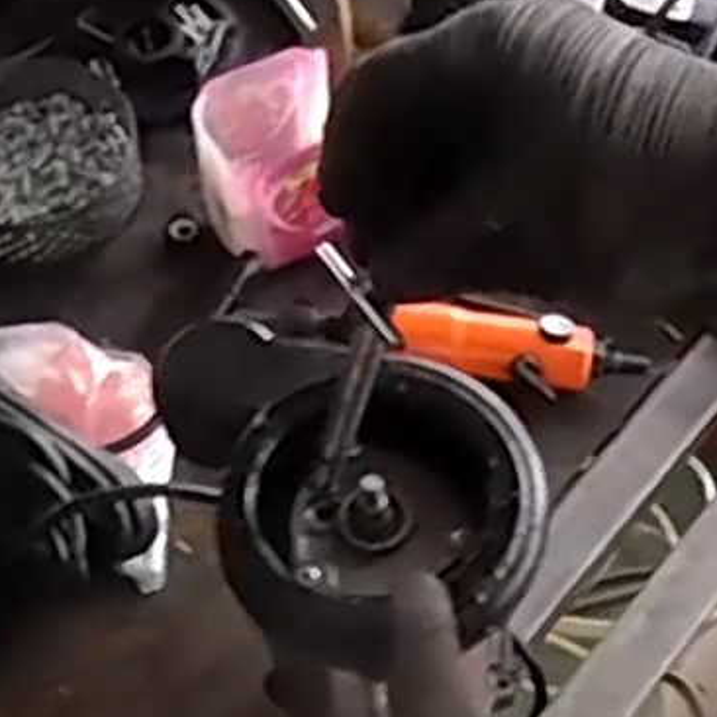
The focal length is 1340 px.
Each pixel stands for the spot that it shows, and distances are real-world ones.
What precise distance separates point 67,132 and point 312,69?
0.18 meters

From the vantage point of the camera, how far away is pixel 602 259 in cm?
36.1

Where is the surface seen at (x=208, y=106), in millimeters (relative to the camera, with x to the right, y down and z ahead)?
(-89, -149, 798)

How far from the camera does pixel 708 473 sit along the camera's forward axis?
4.818ft

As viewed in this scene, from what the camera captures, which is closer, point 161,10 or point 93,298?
point 93,298

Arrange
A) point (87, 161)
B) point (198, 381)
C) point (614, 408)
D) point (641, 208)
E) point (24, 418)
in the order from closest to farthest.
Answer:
point (641, 208) < point (198, 381) < point (24, 418) < point (614, 408) < point (87, 161)

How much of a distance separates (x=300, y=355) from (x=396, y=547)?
89 millimetres

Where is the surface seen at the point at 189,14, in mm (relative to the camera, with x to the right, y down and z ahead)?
(-116, -235, 925)

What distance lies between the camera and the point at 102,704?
2.262ft

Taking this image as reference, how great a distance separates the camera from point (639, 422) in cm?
76.7

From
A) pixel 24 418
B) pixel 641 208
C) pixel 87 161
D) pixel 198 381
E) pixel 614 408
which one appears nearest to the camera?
pixel 641 208

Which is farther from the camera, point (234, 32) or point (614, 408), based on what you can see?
point (234, 32)

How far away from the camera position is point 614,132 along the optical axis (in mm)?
355

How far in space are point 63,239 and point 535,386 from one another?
11.82 inches

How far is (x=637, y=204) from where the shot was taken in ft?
1.17

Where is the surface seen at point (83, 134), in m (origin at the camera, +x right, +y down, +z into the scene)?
(-0.176, -0.143, 0.864)

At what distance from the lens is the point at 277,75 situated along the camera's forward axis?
2.617 ft

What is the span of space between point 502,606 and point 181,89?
0.53 meters

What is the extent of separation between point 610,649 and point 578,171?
407 millimetres

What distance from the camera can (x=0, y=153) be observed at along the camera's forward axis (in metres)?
0.86

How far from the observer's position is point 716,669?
150.2cm

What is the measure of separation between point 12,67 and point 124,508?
36.0 centimetres

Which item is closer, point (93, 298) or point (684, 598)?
point (684, 598)
